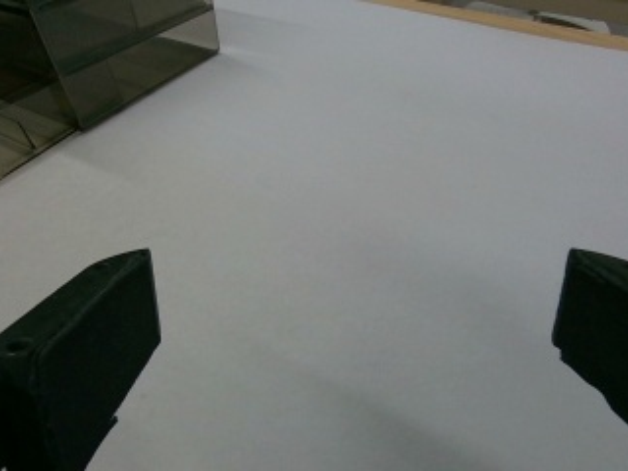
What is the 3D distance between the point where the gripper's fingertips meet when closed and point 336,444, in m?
0.062

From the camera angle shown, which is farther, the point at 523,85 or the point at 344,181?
the point at 523,85

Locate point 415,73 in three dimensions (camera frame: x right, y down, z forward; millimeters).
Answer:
(73, -117, 306)

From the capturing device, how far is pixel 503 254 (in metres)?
0.185

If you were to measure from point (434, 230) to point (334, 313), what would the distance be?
6.5cm

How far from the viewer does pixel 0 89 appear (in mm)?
293

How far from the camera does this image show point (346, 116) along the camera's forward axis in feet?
0.874

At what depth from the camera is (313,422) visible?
0.447 feet

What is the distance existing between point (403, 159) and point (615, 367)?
0.560 ft

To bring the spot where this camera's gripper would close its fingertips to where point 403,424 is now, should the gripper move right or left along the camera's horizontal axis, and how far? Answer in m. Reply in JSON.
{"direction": "right", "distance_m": 0.019}

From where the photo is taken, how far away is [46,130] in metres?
0.256

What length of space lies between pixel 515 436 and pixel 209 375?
0.333 ft

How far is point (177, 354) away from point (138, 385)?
0.016m

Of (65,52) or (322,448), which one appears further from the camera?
(65,52)

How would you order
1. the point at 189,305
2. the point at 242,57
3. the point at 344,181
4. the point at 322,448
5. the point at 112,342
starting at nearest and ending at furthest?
1. the point at 112,342
2. the point at 322,448
3. the point at 189,305
4. the point at 344,181
5. the point at 242,57

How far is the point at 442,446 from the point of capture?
5.14 inches

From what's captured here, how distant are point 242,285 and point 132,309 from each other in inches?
3.73

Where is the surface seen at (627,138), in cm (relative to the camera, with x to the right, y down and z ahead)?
(18.2, -5.7, 24.5)

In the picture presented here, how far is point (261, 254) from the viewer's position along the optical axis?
0.616 ft

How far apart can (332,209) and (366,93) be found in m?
0.118

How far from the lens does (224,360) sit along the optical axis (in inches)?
6.01

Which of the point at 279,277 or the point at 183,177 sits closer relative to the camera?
the point at 279,277

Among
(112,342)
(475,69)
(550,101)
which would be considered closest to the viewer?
(112,342)

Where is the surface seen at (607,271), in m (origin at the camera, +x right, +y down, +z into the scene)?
(0.054, 0.007, 0.078)

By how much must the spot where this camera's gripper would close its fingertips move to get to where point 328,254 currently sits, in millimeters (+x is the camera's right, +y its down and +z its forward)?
(-3, 2, 75)

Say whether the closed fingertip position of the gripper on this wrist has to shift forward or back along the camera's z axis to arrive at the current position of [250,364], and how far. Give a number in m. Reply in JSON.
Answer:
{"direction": "forward", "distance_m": 0.039}

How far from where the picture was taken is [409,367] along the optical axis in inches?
5.86
